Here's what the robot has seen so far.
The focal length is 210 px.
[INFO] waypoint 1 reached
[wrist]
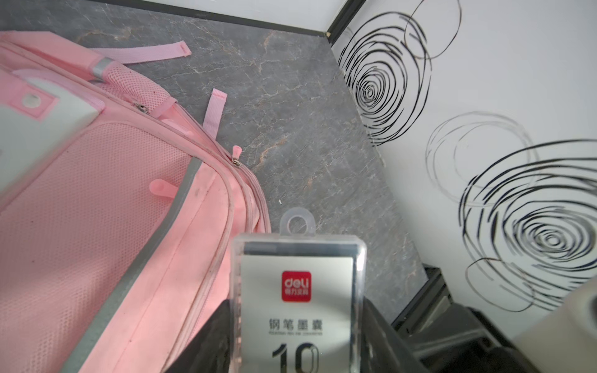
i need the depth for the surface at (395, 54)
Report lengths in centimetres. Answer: 54.2 centimeters
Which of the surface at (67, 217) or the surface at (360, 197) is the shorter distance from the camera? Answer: The surface at (67, 217)
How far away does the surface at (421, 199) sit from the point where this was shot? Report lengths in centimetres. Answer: 57.9 centimeters
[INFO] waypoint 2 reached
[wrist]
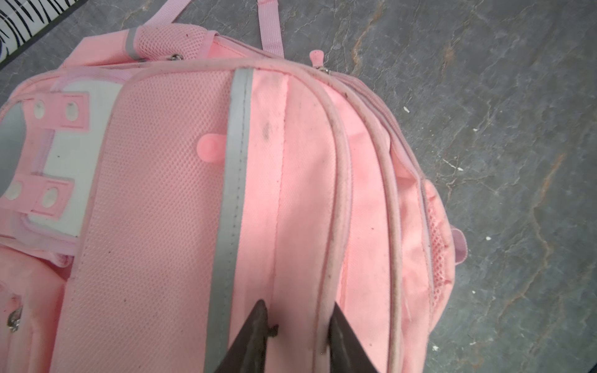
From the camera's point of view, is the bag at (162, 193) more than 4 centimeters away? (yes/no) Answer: Yes
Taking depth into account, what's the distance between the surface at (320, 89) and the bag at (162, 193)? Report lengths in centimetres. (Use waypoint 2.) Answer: 9.4 centimeters
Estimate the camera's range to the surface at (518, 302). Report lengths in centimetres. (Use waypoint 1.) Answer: 46.5 centimeters
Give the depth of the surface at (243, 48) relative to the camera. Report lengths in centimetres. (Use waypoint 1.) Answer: 45.5 centimeters
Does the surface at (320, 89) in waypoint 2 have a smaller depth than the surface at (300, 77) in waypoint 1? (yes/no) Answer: Yes
